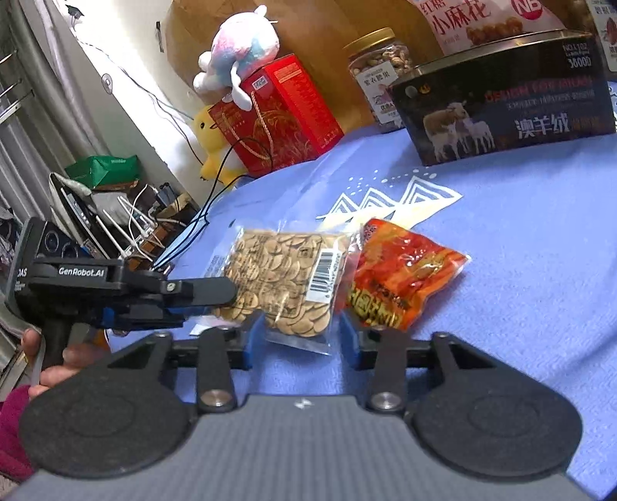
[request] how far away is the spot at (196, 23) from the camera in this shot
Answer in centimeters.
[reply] 50.5 centimeters
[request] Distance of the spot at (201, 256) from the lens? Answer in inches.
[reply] 16.2 inches
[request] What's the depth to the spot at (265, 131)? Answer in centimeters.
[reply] 50.6 centimeters
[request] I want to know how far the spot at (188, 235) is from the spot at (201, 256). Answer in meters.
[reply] 0.191 meters
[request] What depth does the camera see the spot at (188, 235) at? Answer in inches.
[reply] 22.7 inches
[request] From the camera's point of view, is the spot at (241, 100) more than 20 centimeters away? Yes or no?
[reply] yes
